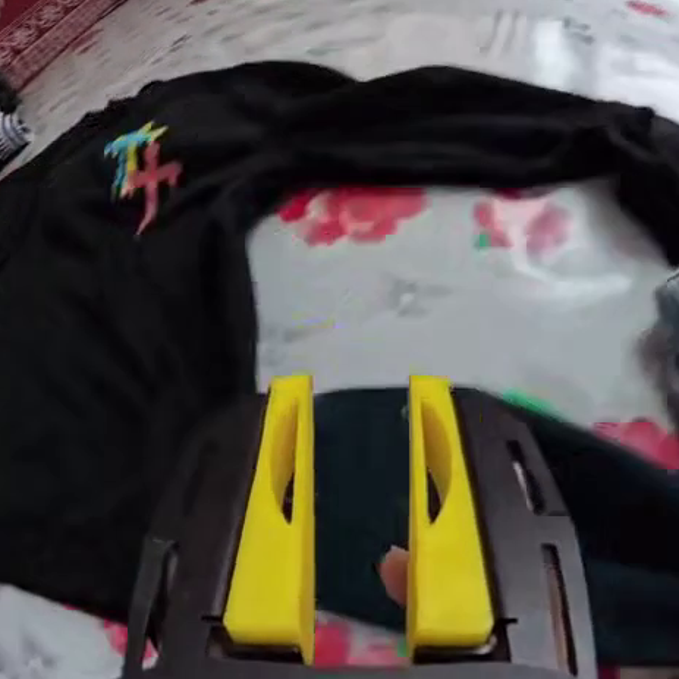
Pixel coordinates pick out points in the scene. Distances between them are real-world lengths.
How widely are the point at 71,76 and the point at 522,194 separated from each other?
126.9 cm

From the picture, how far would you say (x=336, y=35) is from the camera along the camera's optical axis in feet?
1.833

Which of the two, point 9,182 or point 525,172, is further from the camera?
point 9,182

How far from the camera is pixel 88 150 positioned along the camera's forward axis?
474 mm

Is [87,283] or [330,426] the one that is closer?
[330,426]

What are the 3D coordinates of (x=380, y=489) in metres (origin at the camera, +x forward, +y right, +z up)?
(0.250, 0.026, -0.095)

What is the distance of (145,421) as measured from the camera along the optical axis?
0.300 meters

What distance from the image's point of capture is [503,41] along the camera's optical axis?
0.474 m

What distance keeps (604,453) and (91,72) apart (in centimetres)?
129.5

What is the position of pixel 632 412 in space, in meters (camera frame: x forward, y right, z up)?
(0.236, 0.201, -0.045)

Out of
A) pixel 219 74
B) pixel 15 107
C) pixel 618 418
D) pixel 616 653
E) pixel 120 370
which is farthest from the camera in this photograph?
pixel 15 107

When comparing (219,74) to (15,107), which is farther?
(15,107)

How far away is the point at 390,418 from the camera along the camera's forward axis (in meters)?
0.269

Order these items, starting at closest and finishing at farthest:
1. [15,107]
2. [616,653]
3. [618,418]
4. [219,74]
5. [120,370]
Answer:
[616,653]
[618,418]
[120,370]
[219,74]
[15,107]

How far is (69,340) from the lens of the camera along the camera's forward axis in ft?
1.183

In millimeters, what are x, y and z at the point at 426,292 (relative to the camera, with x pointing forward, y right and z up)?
(312, 66, 37)

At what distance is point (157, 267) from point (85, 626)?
0.329 m

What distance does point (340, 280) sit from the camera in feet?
1.094

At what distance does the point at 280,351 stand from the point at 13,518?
0.303 m

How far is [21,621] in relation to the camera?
249mm

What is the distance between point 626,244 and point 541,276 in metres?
0.090

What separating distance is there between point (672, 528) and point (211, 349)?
1.074 ft

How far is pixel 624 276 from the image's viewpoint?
11.07 inches
